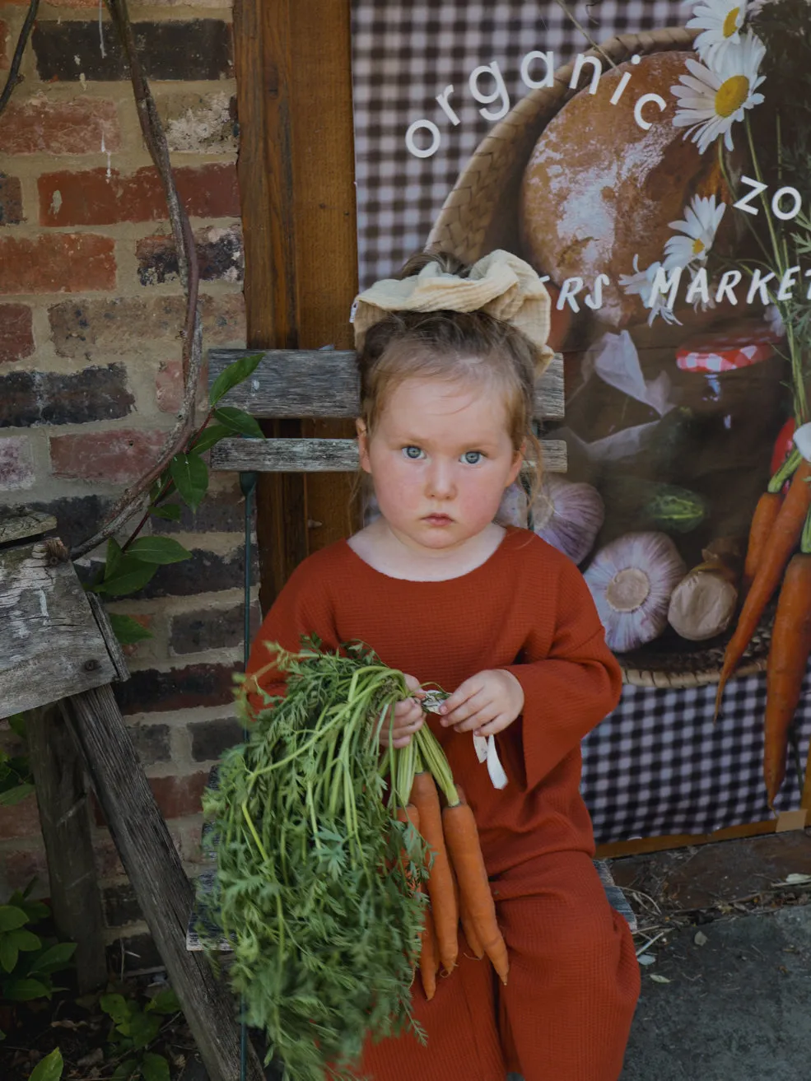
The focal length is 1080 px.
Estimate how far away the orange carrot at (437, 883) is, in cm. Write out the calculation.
Edge pixels: (426, 772), (441, 970)
Actual size ≈ 33.5 cm
Size in the image = √((441 - 426)² + (970 - 772)²) = 199 px
Distance = focal length · actual size / size in the image = 1080 · 33.5 / 199 = 181.8 cm
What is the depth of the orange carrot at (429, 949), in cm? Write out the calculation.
Edge pixels: (429, 910), (429, 999)
Actual size ≈ 15.3 cm
Size in the image = 999 - 910 = 89 px
Distance = focal length · actual size / size in the image = 1080 · 15.3 / 89 = 185.7 cm
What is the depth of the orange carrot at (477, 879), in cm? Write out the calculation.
Edge pixels: (461, 801), (506, 982)
Actual size ≈ 31.8 cm
Size in the image = √((506 - 461)² + (982 - 801)²) = 187 px
Distance = focal length · actual size / size in the image = 1080 · 31.8 / 187 = 183.7 cm
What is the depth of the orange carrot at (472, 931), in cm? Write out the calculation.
Edge pixels: (460, 903), (481, 959)
Actual size ≈ 10.4 cm
Size in the image = √((481 - 460)² + (959 - 903)²) = 60 px
Distance = focal length · actual size / size in the image = 1080 · 10.4 / 60 = 187.2 cm
